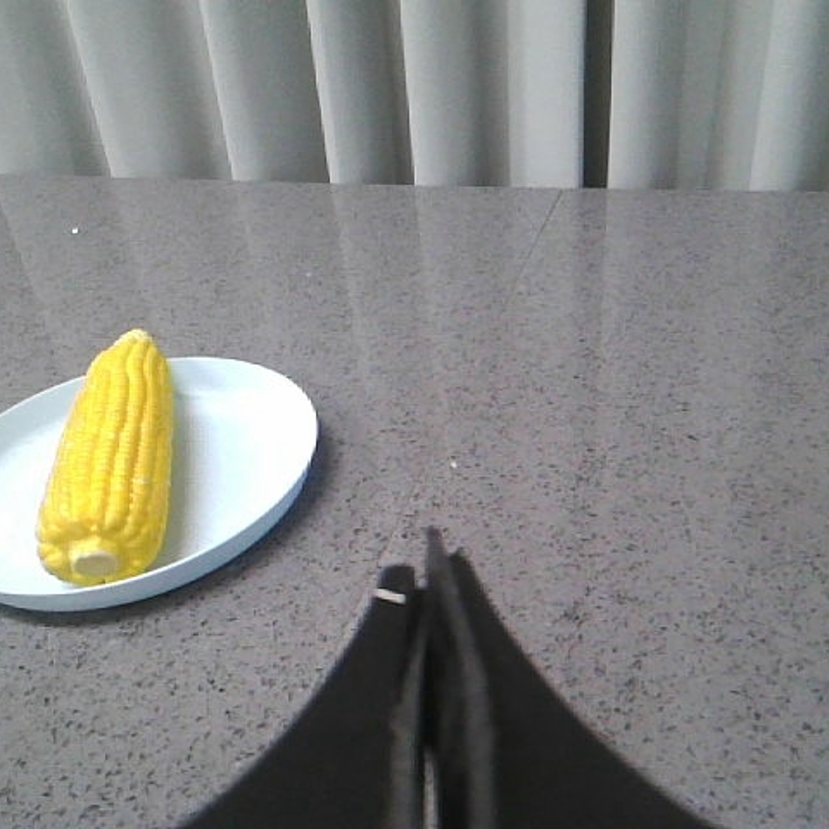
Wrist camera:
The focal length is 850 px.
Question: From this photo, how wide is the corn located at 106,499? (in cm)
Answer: 5.1 cm

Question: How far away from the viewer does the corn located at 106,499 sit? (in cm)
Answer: 34.9 cm

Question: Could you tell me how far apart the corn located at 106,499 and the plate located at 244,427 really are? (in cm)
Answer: 11.6 cm

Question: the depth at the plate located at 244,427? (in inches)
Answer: 18.0 in

